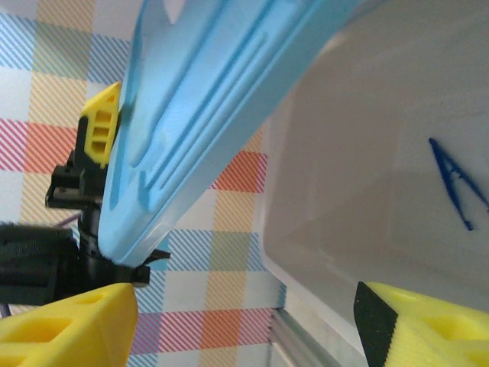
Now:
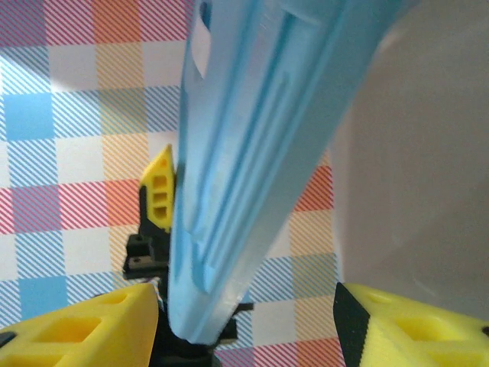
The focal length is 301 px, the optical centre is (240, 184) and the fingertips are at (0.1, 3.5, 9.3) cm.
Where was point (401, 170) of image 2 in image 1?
[324, 158]
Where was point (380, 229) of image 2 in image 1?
[299, 204]
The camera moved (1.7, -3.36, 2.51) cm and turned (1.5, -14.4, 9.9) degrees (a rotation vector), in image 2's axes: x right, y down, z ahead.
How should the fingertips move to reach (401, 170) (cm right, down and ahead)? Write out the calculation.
Same point in image 1: (324, 158)
Lens distortion: small
Without the rotation = (324, 158) rotated by (-1.5, 14.4, -9.9) degrees = (407, 141)
Disparity in y = 141 − 170 = -29 px
Pixels from centre = 141 − 184 = -43 px
Depth = (focal length × move down − pixels from centre × move ahead) ÷ disparity = (301 × (-3.36) − (-43) × 2.51) ÷ (-29) = (-1011.36 − (-107.93)) ÷ (-29) = -903.43 ÷ (-29) = 31.2 cm
Right of the camera = (x − centre x) × depth ÷ focal length = (401 − 240) × 31.2 ÷ 301 = 16.7 cm
Down from the camera = (y − centre y) × depth ÷ focal length = (170 − 184) × 31.2 ÷ 301 = -1.5 cm
From the fingertips = (right, down, depth) − fingertips = (16.7, -1.5, 31.2) − (0.1, 3.5, 9.3) = (16.6, -5.0, 21.9) cm
Between the fingers? no
